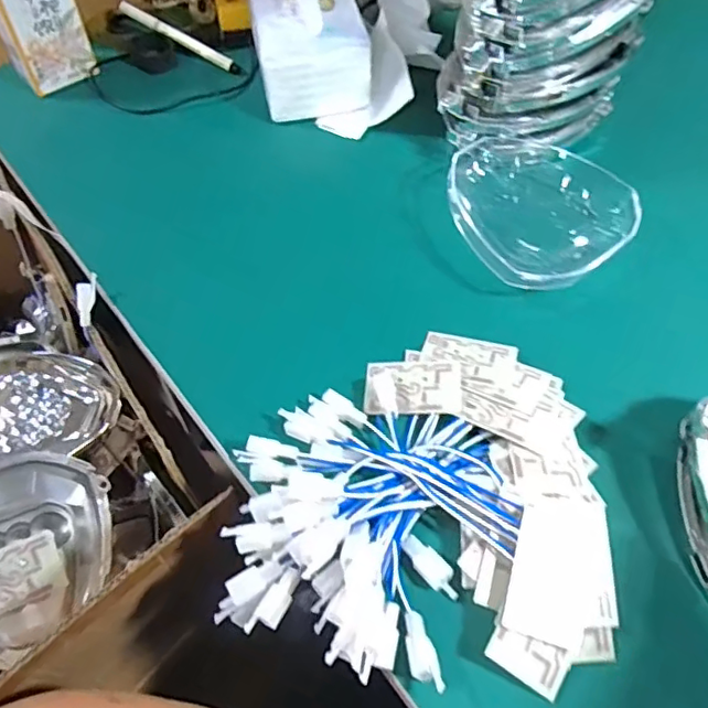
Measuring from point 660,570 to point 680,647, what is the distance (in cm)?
3.8

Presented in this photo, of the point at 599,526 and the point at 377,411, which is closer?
the point at 599,526

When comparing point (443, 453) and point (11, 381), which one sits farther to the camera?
point (11, 381)

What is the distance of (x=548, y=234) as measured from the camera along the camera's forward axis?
479mm

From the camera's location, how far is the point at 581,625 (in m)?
0.32

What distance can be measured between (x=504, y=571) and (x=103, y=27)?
2.151 feet

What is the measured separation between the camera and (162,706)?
12.33 inches

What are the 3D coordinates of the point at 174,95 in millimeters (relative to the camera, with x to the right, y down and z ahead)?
(-171, -248, 578)

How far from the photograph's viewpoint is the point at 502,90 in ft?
1.55

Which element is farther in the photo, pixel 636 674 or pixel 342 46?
pixel 342 46

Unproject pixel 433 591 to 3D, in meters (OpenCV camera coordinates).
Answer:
(0.042, 0.125, 0.327)

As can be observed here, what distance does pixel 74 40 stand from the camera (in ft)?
1.84

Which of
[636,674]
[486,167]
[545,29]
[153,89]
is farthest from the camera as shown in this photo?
[153,89]

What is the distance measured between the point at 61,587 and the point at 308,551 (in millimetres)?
214

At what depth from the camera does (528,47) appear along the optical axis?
453mm

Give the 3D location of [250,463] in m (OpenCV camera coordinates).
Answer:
(-0.060, 0.063, 0.356)

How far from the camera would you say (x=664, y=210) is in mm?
620

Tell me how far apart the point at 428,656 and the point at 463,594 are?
0.04 meters

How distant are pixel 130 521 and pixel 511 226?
15.44 inches

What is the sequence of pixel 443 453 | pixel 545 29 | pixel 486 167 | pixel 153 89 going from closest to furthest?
1. pixel 443 453
2. pixel 545 29
3. pixel 486 167
4. pixel 153 89

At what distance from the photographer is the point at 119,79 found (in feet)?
1.93

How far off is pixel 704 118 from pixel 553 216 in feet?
0.81

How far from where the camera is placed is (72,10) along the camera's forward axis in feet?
1.78
